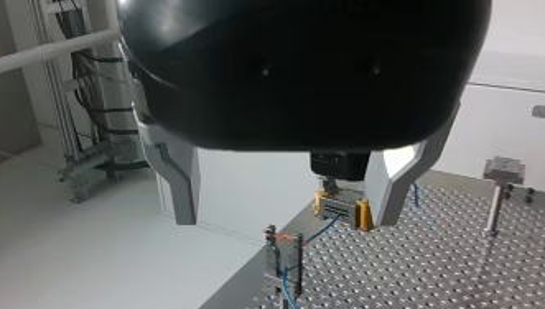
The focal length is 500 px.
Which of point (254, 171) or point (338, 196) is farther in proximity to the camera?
point (254, 171)

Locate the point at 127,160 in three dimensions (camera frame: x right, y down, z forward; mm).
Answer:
(-687, 27, 2344)

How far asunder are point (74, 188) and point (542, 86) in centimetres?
180.0

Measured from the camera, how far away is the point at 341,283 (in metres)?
0.604

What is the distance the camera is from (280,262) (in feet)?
1.400

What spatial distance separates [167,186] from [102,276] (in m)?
0.448

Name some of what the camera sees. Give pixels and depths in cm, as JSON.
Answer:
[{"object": "connector", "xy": [341, 206], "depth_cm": 50.8}, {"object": "clamp-topped post", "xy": [501, 188], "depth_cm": 67.2}]

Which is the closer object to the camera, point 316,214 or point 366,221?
point 366,221

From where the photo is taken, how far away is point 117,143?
2300mm

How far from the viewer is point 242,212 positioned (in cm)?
182.9

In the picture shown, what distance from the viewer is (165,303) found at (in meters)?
1.590

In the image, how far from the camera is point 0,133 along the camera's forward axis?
8.489 feet

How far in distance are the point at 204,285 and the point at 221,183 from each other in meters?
0.377

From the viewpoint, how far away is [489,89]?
4.043ft

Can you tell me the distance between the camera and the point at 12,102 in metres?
2.617

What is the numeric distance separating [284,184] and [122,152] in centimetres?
100.1

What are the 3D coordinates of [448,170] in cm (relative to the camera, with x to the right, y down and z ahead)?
(46.6, 4.3, 135.6)

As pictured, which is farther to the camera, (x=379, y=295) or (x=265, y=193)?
(x=265, y=193)
